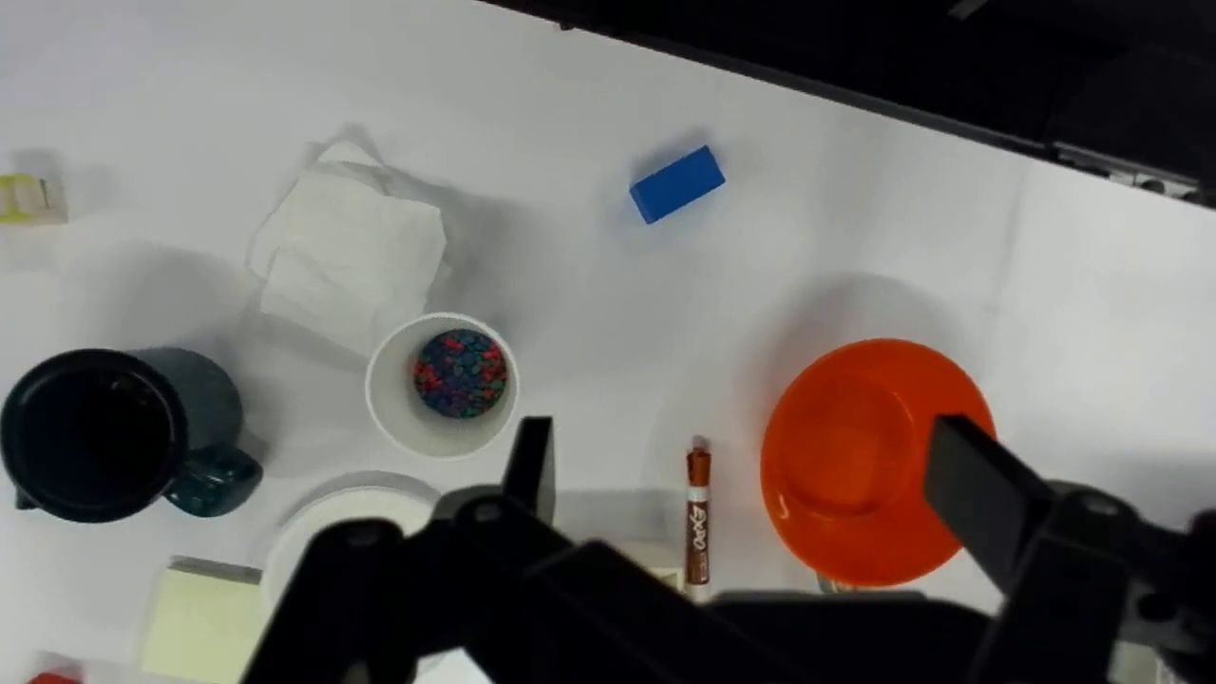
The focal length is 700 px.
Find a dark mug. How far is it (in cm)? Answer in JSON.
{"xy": [120, 419], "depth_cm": 46.1}
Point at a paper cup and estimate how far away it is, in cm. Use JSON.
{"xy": [437, 435], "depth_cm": 47.2}
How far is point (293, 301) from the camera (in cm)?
50.1
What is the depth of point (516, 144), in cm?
50.7
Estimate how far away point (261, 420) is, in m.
0.51
